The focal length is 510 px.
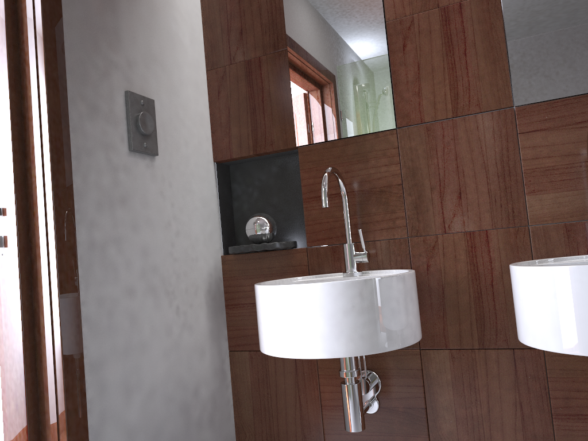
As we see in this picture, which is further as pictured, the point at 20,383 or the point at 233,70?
the point at 233,70

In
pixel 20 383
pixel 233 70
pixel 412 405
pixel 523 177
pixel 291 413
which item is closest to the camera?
pixel 20 383

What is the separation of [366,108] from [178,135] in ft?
1.89

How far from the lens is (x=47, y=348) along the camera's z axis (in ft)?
3.62

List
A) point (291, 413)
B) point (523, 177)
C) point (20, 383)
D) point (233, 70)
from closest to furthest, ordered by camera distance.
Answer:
point (20, 383), point (523, 177), point (291, 413), point (233, 70)

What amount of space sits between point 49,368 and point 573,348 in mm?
1064

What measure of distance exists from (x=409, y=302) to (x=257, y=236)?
1.88ft

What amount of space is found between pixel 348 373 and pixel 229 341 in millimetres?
505

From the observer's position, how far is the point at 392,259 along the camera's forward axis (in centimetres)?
148

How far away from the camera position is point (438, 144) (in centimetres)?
143

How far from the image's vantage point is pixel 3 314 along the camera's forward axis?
1.12 m

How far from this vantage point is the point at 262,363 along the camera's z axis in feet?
5.37

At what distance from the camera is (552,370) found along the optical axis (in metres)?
1.30

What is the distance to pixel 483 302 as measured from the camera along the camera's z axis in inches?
54.0

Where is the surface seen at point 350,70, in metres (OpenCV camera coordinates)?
(0.17, -0.45, 1.54)

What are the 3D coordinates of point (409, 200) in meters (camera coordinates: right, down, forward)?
(0.33, -0.06, 1.46)

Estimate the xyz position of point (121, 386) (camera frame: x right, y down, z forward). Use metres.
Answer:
(-0.42, 0.40, 1.24)

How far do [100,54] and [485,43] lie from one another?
1019mm

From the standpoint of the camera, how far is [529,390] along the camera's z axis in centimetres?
132

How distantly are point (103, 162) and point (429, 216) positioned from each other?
0.88m

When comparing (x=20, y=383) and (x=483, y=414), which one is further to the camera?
(x=483, y=414)

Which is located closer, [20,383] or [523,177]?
[20,383]

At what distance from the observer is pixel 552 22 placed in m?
1.32
